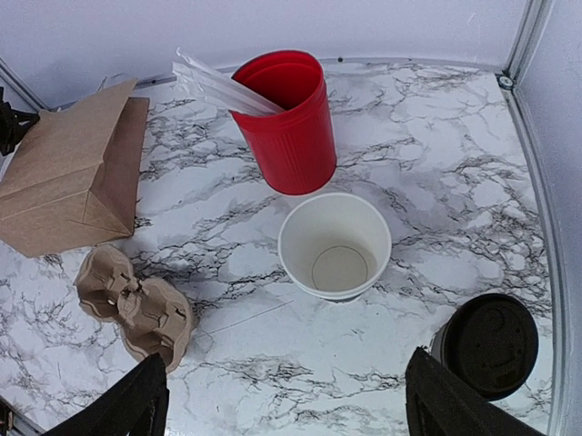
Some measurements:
> In the wrist cam view, is the red cup up or down from where the gripper points, and by how much? Tell me briefly.
Should be 0.012 metres up.
> Camera view: the brown paper bag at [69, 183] left or right of the gripper? Tell me briefly.
Left, that's it.
> What is the depth gap between the gripper fingertips and the red cup, along the approach direction only? Tell me briefly.
Looks like 0.258 metres.
